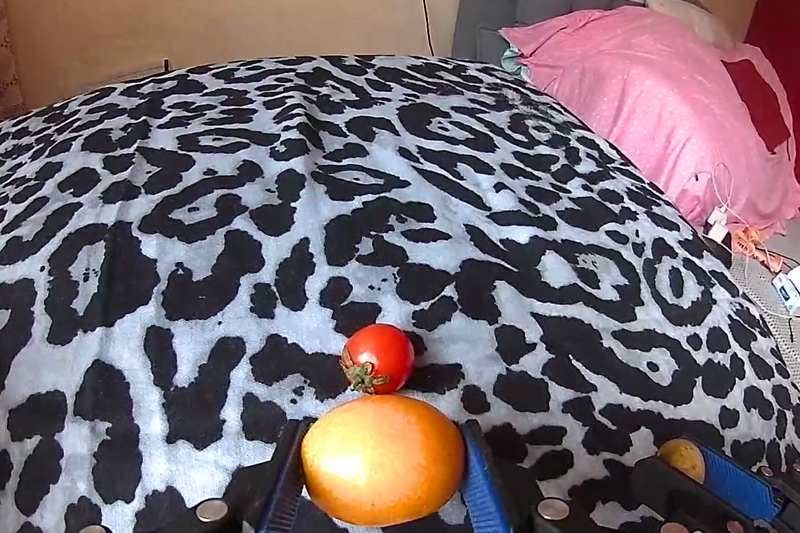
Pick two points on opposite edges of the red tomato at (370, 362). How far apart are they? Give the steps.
Physical size ≈ 2.7 cm
Edges: (345, 375), (411, 344)
Size in pixels = √((411 - 345)² + (375 - 344)²) = 73 px
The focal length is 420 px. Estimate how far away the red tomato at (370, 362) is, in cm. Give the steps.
Depth = focal length · physical size / size in pixels = 420 · 2.7 / 73 = 15.5 cm
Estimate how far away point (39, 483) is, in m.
0.117
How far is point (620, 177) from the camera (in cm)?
29.9
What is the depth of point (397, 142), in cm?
27.0
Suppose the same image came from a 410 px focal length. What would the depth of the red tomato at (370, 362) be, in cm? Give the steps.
Depth = focal length · physical size / size in pixels = 410 · 2.7 / 73 = 15.2 cm
